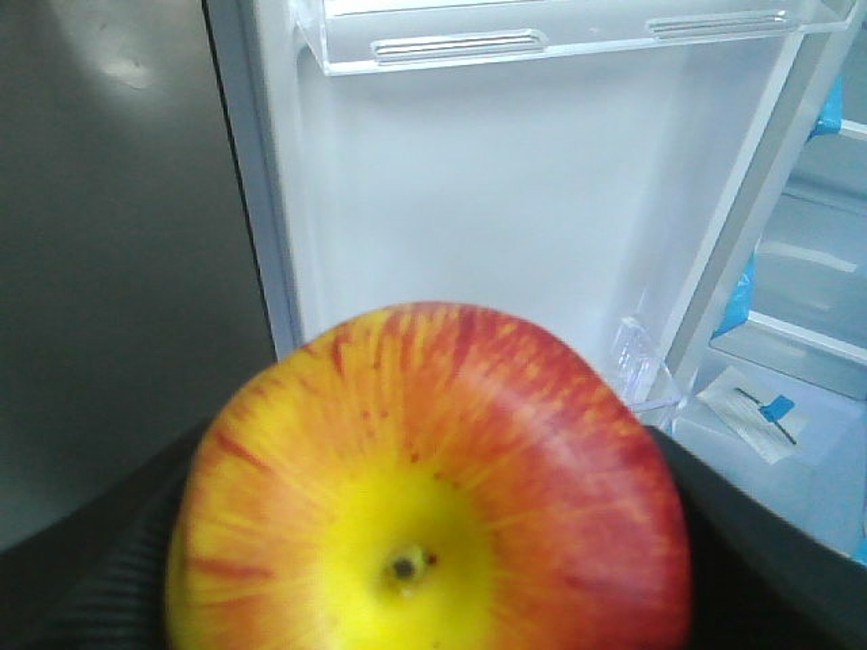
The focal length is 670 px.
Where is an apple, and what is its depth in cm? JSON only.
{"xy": [431, 481], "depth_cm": 8.8}
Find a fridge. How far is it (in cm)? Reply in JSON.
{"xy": [573, 165], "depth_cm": 45.6}
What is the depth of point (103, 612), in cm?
8.0
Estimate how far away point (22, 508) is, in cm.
128.8
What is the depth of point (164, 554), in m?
0.090
